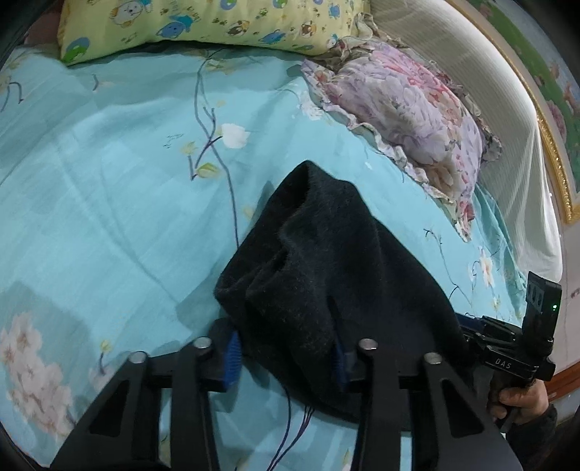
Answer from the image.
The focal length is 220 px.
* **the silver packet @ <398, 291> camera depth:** No silver packet in view
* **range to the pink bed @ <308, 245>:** Pink bed not found
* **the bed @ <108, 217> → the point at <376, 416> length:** 5.6in
